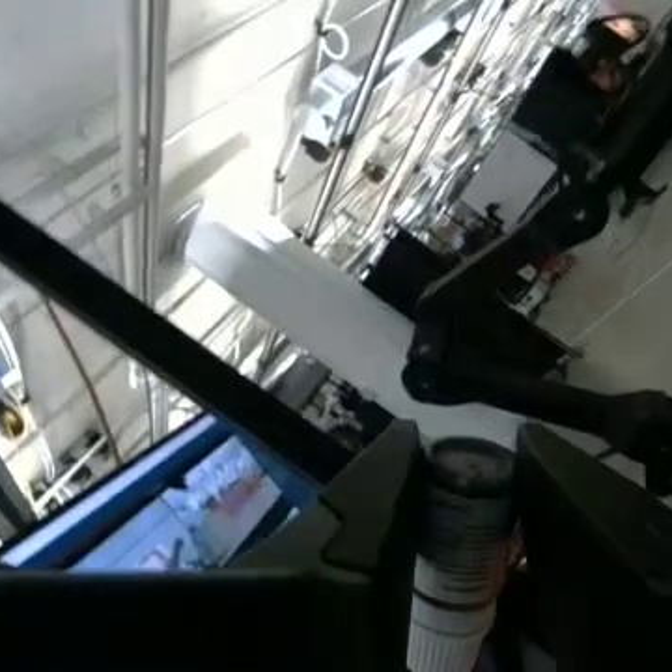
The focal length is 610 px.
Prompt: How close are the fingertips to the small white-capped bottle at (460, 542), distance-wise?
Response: It's 1.9 cm.

